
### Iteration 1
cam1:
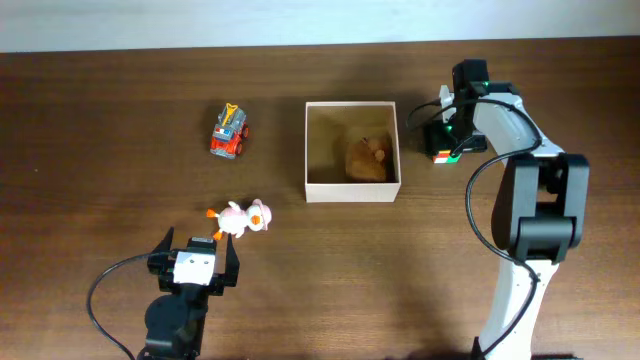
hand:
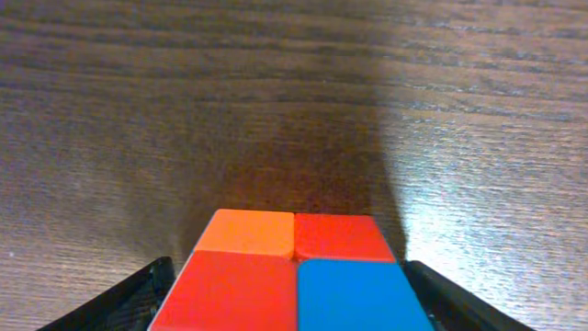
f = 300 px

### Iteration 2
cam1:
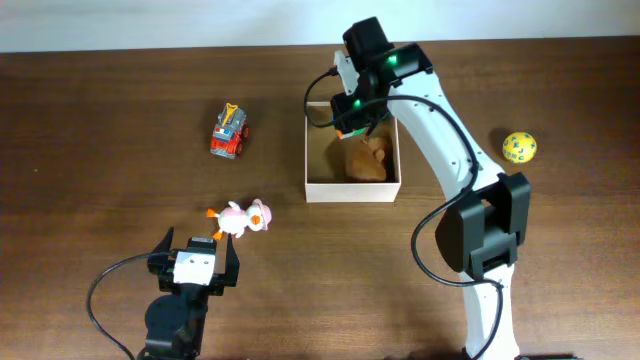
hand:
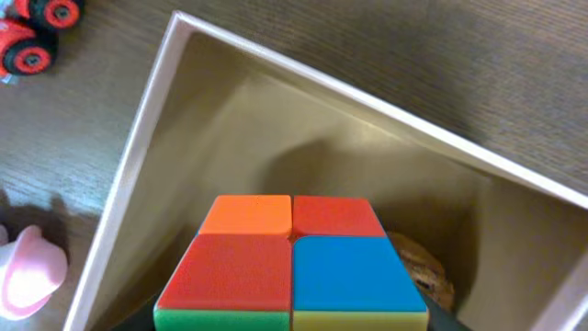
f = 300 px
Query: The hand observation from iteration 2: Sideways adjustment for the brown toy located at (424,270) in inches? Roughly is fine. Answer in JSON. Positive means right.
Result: {"right_in": 3}
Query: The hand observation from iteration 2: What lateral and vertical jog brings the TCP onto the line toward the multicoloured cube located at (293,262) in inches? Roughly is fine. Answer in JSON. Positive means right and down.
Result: {"right_in": 0, "down_in": -1}
